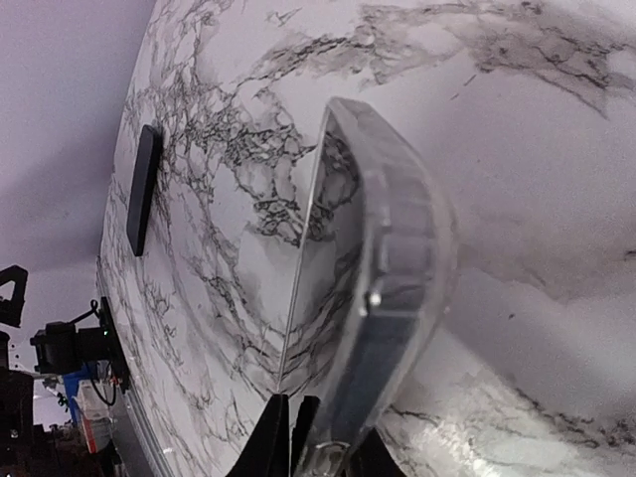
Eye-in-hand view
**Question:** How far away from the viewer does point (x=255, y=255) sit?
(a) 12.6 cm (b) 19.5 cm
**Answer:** (b) 19.5 cm

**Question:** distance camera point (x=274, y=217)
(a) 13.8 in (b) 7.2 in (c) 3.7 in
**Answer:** (b) 7.2 in

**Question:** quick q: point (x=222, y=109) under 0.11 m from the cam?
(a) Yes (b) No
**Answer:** (b) No

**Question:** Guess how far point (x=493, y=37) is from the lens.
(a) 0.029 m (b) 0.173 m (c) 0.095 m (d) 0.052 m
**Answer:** (c) 0.095 m

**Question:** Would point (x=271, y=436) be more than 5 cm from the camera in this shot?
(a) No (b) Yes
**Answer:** (b) Yes

